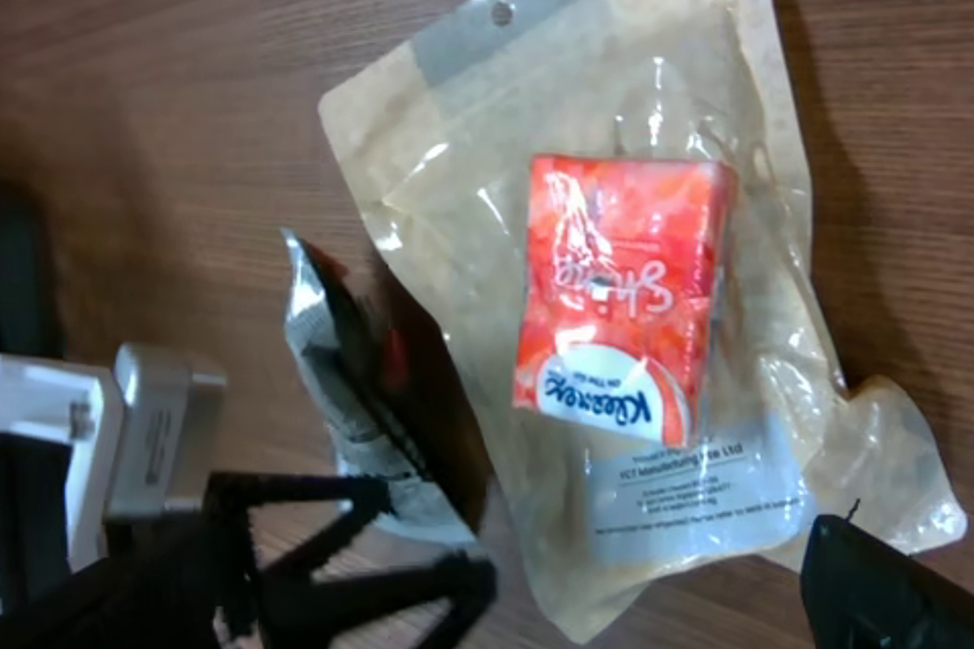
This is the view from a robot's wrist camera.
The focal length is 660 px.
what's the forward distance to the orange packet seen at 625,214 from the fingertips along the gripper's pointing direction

Roughly 10.1 centimetres.

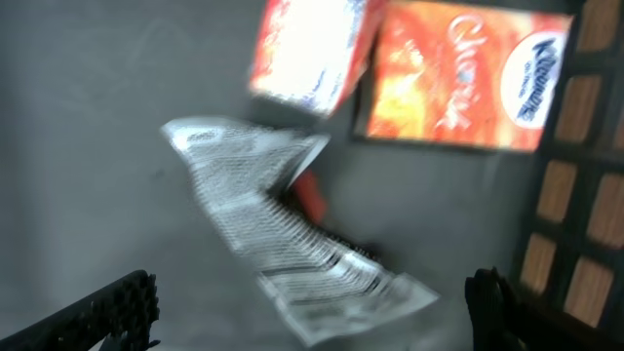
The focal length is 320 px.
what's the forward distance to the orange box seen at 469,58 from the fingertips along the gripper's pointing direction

Roughly 6.0 centimetres.

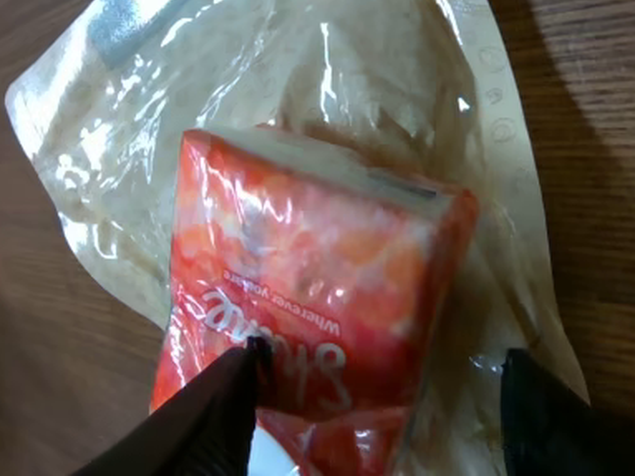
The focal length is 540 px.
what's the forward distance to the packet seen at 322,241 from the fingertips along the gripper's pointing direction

Roughly 0.8 centimetres.

